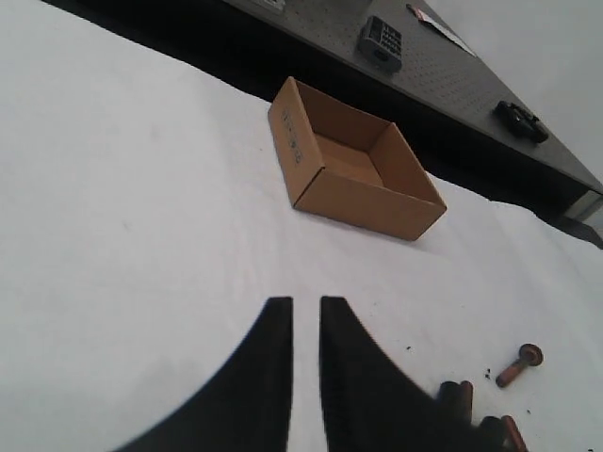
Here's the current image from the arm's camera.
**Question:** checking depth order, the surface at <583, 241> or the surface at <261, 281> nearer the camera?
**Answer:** the surface at <261, 281>

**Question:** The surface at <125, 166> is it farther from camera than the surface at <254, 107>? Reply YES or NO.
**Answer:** NO

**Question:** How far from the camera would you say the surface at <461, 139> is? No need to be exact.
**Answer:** 73 centimeters

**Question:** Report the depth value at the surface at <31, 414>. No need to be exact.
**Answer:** 20 centimeters

